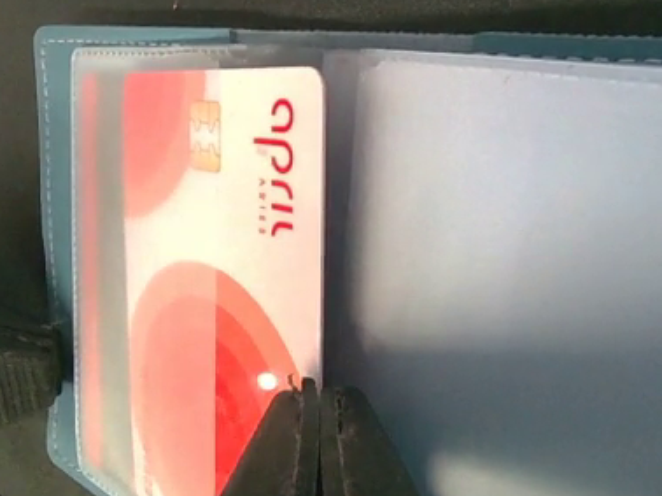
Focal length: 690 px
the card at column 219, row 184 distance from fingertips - 4.0 centimetres
